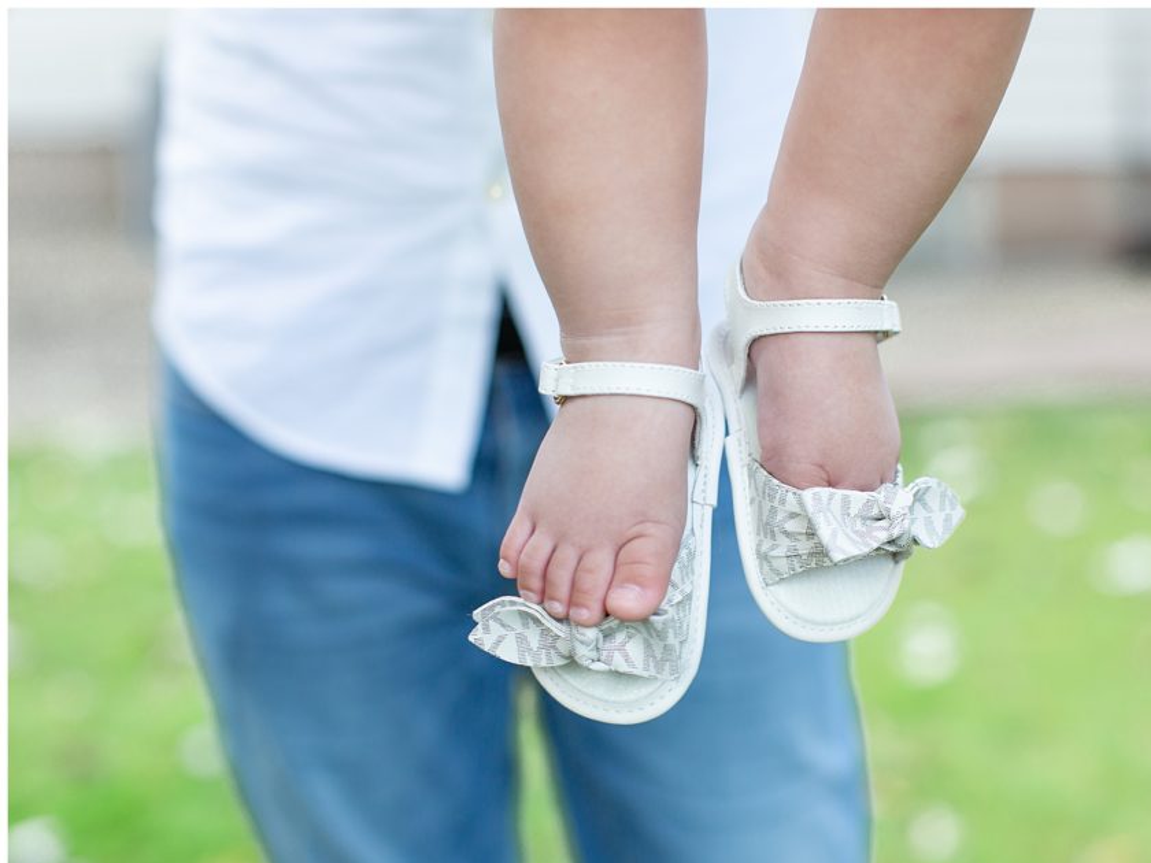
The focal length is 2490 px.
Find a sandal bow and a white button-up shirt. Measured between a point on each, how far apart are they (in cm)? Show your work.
Sandal bow: pixel (566, 640), depth ≈ 76.2 cm
White button-up shirt: pixel (385, 223), depth ≈ 111.8 cm
Gap in the image plane ≈ 19.1 cm
Depth gap = 111.8 - 76.2 = 35.6 cm
Straight-line distance = √(gap in the image plane² + depth gap²) = √(19.1² + 35.6²) = 40.4 cm
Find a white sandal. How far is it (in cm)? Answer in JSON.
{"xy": [817, 526], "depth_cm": 74.8}
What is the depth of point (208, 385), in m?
1.19
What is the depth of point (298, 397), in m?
1.17
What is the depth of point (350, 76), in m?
1.08
